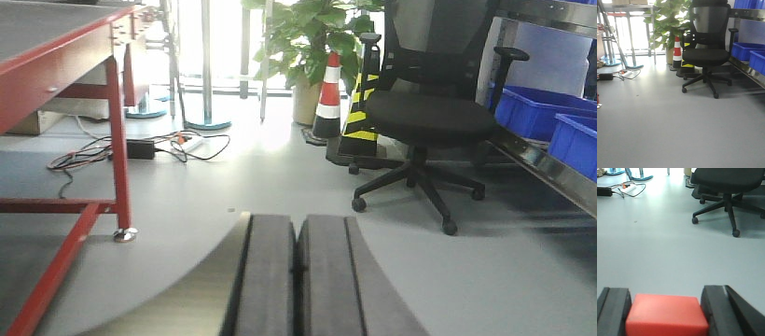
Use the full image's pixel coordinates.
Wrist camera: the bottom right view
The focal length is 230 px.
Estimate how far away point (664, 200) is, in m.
2.38
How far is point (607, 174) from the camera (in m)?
3.04
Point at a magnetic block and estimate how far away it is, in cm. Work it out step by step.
Pixel: (666, 326)
Edges: (625, 326), (708, 326)
Apparent span = 708 − 625 = 83 px
Actual span ≈ 3.2 cm
Distance = focal length × actual span / apparent span = 230 × 3.2 / 83 = 8.9 cm
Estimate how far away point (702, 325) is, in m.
0.09
